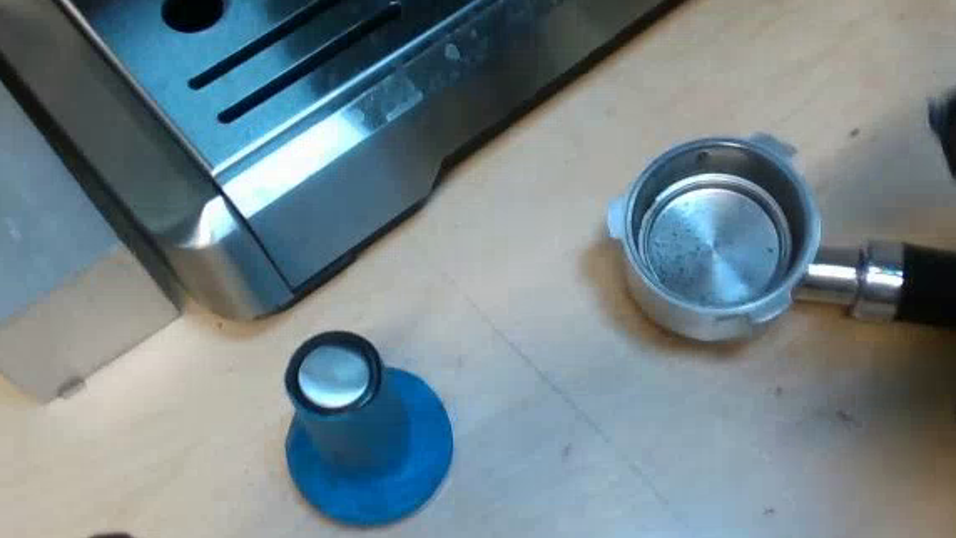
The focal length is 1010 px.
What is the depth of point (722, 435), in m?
0.327
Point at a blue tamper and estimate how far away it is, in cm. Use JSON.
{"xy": [370, 441], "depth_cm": 27.7}
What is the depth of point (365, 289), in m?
0.343
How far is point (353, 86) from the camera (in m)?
0.306
